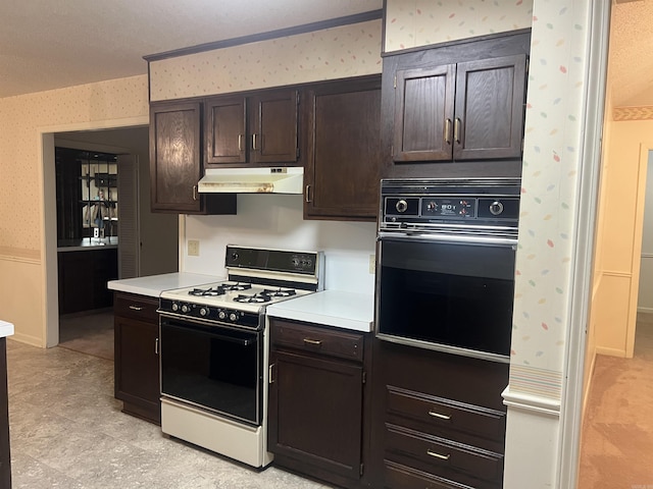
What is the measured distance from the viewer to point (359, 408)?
2.40 metres

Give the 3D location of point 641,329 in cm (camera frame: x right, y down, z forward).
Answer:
(400, 108, 612)

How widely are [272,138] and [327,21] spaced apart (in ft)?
2.38

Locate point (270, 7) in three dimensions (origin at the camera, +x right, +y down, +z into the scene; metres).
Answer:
(-0.29, -1.25, 2.55)

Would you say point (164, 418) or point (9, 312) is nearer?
point (164, 418)

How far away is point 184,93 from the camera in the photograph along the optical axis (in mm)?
3334

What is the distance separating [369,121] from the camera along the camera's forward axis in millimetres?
2584

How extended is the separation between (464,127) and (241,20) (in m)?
1.47

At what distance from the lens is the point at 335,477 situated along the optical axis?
99.7 inches

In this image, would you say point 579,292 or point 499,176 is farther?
point 499,176

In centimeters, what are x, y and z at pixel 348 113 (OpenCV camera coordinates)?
(12, -72, 264)

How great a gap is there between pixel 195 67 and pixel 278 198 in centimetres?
104

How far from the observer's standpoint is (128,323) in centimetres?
326

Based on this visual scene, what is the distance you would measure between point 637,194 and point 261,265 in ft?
12.5

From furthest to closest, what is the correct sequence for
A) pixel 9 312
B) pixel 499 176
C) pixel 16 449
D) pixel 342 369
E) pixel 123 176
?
pixel 123 176
pixel 9 312
pixel 16 449
pixel 342 369
pixel 499 176

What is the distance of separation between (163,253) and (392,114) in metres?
5.26

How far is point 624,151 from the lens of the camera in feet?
15.6

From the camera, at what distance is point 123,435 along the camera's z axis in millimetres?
3088

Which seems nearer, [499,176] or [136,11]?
[499,176]

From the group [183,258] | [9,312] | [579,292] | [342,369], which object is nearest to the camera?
[579,292]

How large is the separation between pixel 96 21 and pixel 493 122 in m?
2.30

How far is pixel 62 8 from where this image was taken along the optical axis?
2.59 m

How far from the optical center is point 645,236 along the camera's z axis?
22.2 feet
